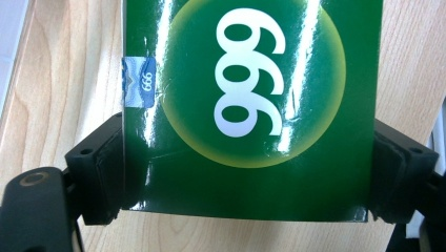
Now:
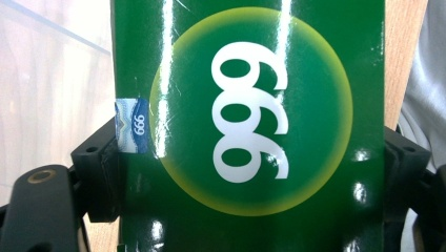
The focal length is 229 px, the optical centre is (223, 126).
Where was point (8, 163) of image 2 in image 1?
[53, 98]
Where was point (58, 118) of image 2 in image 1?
[106, 57]
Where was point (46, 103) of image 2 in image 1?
[96, 41]
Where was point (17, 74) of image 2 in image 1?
[69, 9]
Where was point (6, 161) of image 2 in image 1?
[51, 96]
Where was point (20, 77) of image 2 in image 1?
[72, 12]
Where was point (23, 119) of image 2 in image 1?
[71, 55]
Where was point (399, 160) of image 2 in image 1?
on the gripper
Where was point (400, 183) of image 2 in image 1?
on the gripper
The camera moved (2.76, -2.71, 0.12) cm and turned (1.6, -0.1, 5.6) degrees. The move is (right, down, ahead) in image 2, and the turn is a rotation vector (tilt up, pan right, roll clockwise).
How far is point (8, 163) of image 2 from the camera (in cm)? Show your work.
In image 1: (53, 98)
Lens distortion: small
Without the rotation = (53, 98) rotated by (-1.6, 0.1, -5.6) degrees = (52, 121)
Parallax in x = 52 - 8 = 44 px
Pixels from centre = 52 - 223 = -171 px
Depth = (focal length * move right - pixels from centre * move ahead) / parallax = (229 * 2.76 - (-171) * 0.12) / 44 = (632.04 - (-20.52)) / 44 = 652.56 / 44 = 14.8 cm
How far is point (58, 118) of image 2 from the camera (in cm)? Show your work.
In image 1: (106, 57)
Lens distortion: small
Without the rotation = (106, 57) rotated by (-1.6, 0.1, -5.6) degrees = (102, 76)
Parallax in x = 102 - 58 = 44 px
Pixels from centre = 102 - 223 = -121 px
Depth = (focal length * move right - pixels from centre * move ahead) / parallax = (229 * 2.76 - (-121) * 0.12) / 44 = (632.04 - (-14.52)) / 44 = 646.56 / 44 = 14.7 cm
